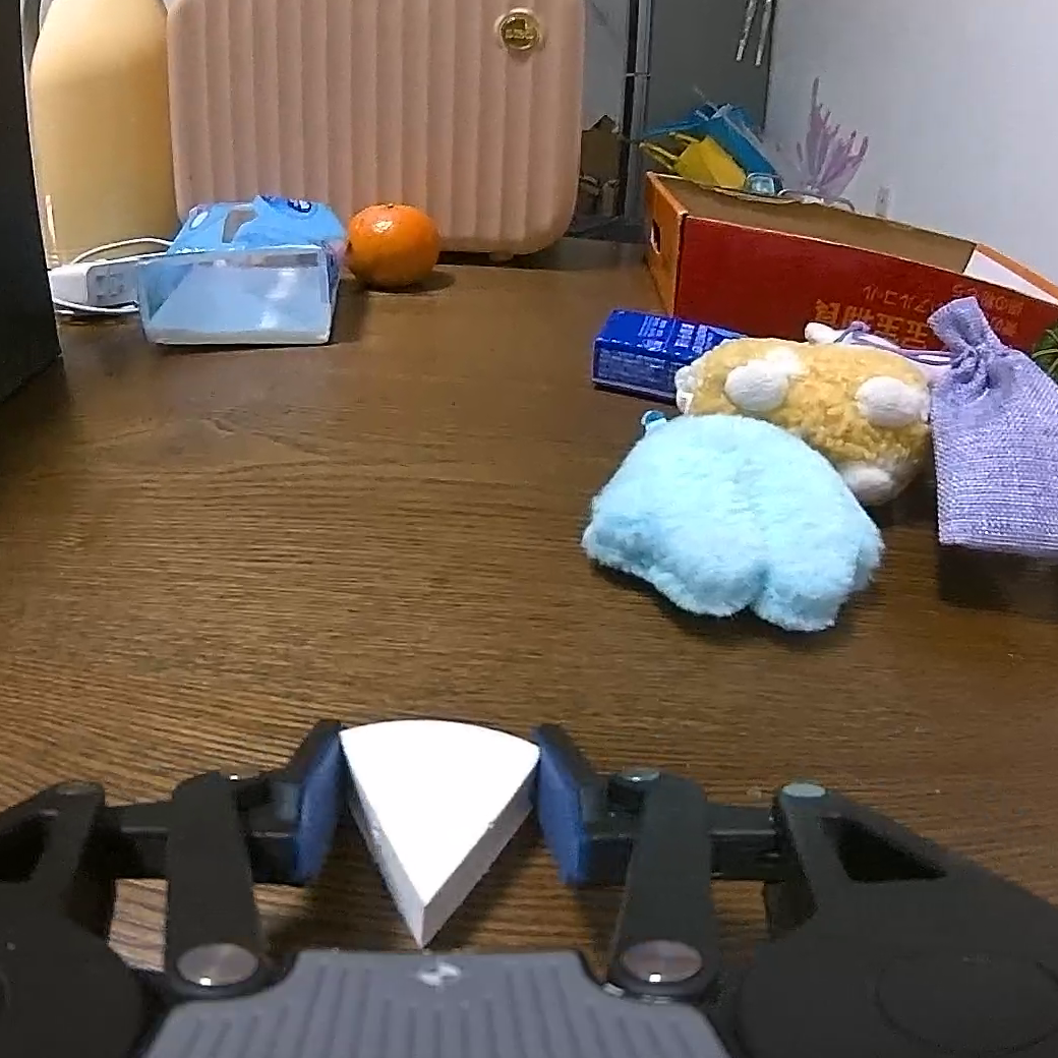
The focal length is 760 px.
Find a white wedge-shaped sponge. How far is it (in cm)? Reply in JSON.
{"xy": [444, 792], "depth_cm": 13.5}
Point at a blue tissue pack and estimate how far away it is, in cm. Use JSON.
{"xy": [245, 274], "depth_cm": 36.1}
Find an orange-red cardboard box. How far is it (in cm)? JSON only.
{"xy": [754, 265], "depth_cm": 39.1}
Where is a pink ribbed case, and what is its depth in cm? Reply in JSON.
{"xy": [364, 76], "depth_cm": 44.9}
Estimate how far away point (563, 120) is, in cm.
46.0
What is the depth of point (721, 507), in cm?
20.4
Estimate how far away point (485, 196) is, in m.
0.497
